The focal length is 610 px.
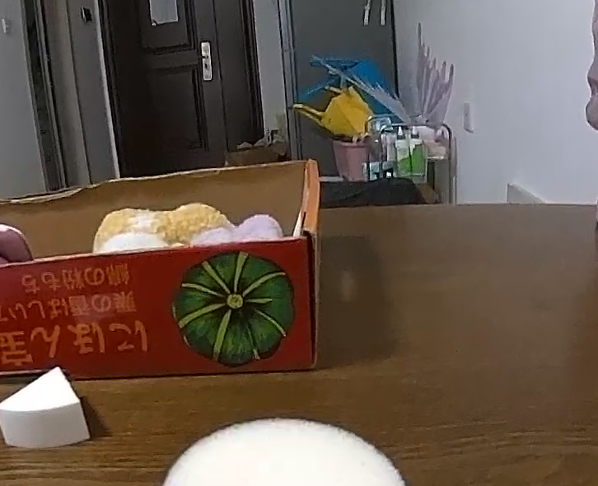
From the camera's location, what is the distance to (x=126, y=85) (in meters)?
4.673

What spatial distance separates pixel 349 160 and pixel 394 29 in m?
0.773

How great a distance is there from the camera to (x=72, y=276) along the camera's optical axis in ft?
0.953

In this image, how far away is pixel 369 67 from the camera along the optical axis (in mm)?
2615

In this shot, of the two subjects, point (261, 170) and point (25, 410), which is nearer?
point (25, 410)

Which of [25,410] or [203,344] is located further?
[203,344]

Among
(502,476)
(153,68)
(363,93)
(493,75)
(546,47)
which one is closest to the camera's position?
(502,476)

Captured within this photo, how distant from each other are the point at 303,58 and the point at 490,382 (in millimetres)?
2866

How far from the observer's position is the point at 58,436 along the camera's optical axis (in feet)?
0.827

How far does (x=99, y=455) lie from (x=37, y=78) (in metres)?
3.766

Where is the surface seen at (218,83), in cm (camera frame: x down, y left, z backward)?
(-127.5, 61.7, -472.1)

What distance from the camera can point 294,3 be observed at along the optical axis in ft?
9.496

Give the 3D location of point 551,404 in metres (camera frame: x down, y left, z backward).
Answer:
(0.071, -0.120, -0.264)

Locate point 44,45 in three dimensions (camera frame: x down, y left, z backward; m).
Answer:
(-1.347, 1.610, -3.612)

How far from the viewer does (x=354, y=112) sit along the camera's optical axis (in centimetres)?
260.7

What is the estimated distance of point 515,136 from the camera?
1463 mm

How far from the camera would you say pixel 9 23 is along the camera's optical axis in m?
2.990

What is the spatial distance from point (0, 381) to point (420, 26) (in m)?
2.390

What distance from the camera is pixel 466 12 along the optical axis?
1.754 meters

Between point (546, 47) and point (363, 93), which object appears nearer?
point (546, 47)

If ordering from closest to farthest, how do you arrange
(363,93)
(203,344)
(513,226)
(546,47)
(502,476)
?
(502,476), (203,344), (513,226), (546,47), (363,93)

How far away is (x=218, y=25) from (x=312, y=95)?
2.120 metres

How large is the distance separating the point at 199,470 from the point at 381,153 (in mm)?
1994
